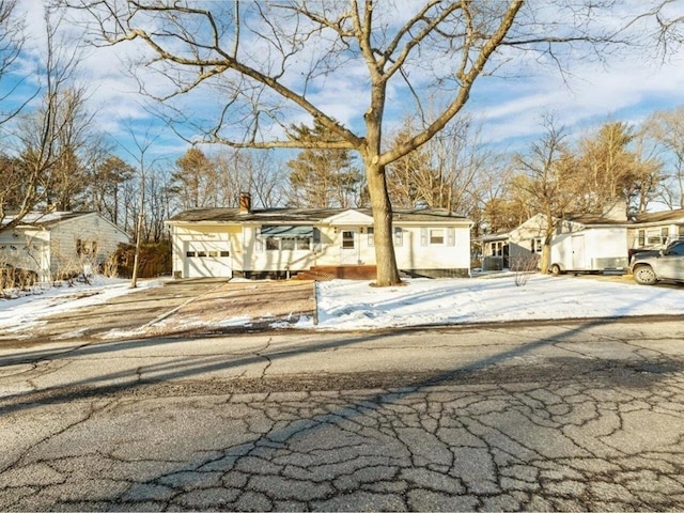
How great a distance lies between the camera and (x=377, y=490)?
2080mm

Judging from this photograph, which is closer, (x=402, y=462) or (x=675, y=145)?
(x=402, y=462)

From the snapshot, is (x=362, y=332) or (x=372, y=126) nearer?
(x=362, y=332)

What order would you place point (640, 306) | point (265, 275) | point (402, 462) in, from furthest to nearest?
point (265, 275) → point (640, 306) → point (402, 462)

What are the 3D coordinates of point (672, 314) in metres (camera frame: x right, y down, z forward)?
(6.88, 1.21, 7.76)

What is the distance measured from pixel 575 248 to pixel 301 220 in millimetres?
16019

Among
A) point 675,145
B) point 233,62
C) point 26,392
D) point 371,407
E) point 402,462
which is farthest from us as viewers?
point 675,145

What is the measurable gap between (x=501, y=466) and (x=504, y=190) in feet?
122

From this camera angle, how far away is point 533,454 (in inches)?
95.7

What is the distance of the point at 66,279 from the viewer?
17.4 m

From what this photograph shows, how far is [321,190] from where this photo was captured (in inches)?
1358

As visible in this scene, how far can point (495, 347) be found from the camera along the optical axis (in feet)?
17.2

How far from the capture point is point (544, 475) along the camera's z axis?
7.23ft

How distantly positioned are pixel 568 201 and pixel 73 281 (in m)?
26.4

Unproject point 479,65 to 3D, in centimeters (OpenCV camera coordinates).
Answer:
(394, -547, 1070)

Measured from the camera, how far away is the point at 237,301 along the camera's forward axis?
35.3ft

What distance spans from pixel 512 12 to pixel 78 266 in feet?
68.8

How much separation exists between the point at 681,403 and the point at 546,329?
11.0 ft

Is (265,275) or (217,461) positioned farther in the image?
(265,275)

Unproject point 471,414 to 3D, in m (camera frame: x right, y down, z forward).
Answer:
(1.07, 1.29, 3.06)

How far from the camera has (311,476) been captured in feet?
7.30

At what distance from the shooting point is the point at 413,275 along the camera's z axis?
61.9ft

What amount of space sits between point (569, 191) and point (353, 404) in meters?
24.0
